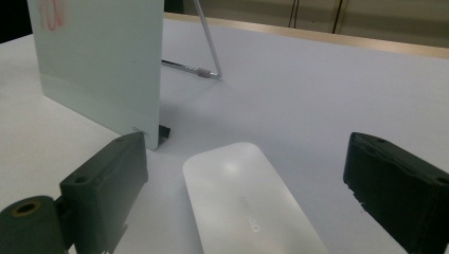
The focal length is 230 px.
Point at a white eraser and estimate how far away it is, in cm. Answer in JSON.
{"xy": [249, 206], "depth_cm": 15.7}
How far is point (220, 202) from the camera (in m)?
0.16
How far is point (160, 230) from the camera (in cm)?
15.8
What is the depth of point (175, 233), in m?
0.16
